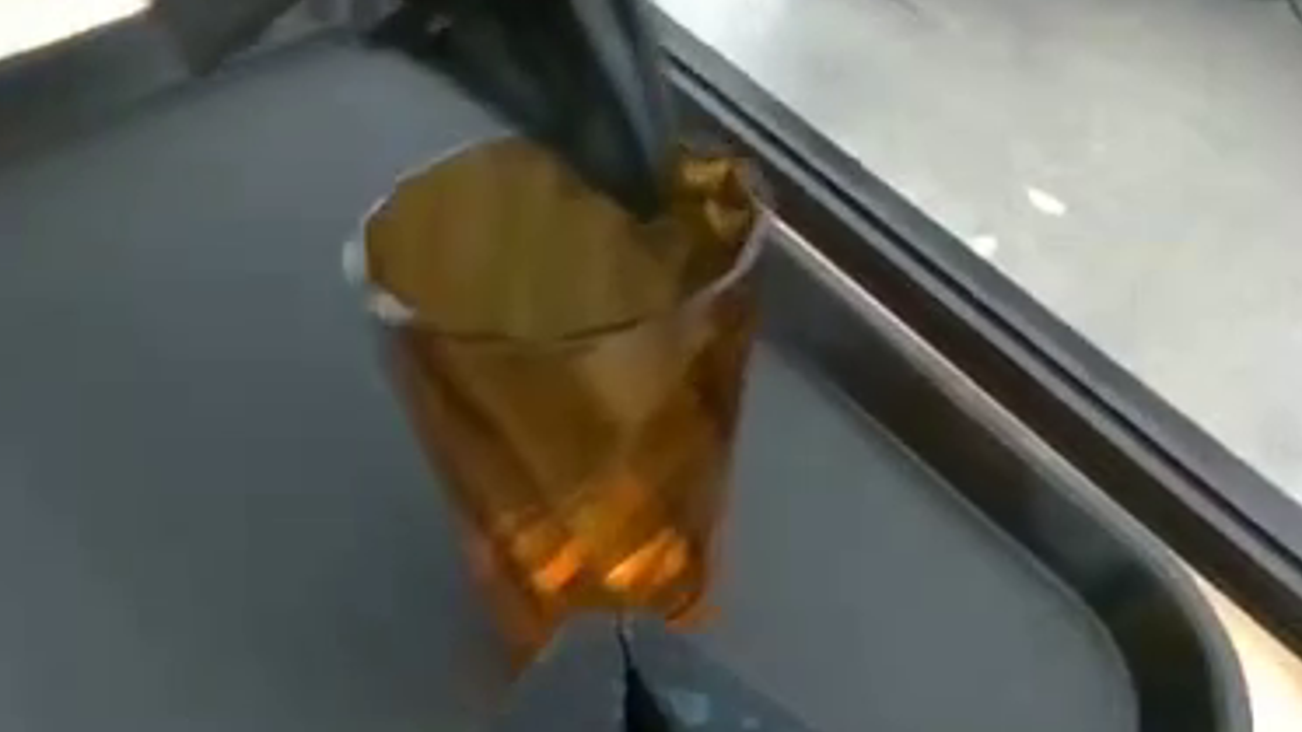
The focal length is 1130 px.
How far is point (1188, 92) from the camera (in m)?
2.108
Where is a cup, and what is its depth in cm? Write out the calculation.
Location: (579, 422)
Edge pixels: (419, 426), (751, 338)
Size in the image = sqrt((751 - 419)^2 + (426 - 338)^2) = 343 px
True size: about 8.0 cm
Distance = focal length * true size / size in the image = 1130 * 8.0 / 343 = 26.4 cm
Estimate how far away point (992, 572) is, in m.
0.366
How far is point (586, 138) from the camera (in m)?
0.264
